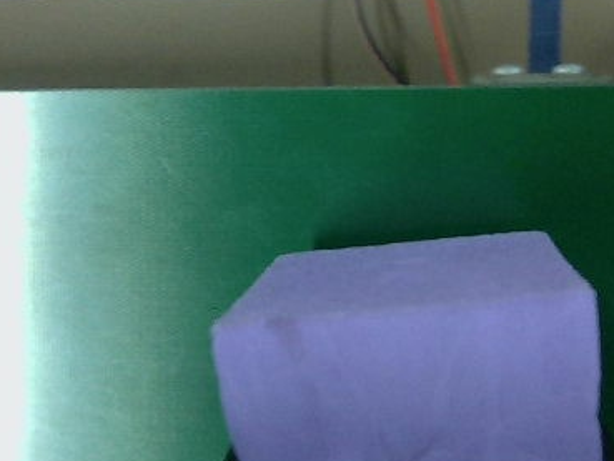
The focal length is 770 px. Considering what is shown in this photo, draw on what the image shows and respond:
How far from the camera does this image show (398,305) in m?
0.130

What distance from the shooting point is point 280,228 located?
191 millimetres

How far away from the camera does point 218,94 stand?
189 millimetres

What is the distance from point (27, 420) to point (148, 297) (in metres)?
0.044

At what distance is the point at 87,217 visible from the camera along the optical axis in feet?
0.644

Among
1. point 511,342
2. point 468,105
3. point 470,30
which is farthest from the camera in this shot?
point 470,30

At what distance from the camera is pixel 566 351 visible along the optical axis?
12.7 cm

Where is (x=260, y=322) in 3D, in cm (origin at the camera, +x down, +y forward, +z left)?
(1.5, 13.1, 0.8)

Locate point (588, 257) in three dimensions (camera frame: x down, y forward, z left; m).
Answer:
(0.007, 0.182, -0.068)

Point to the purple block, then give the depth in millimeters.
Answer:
(413, 383), 130 millimeters

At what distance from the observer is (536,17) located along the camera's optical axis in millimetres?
245

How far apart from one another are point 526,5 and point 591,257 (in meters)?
0.103

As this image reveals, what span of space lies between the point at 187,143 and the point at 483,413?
100mm

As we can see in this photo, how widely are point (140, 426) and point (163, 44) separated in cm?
12.8

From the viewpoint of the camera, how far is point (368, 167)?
0.614 ft

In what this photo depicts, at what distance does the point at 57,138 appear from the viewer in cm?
19.5

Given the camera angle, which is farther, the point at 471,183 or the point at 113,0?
the point at 113,0

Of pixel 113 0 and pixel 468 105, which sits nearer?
pixel 468 105
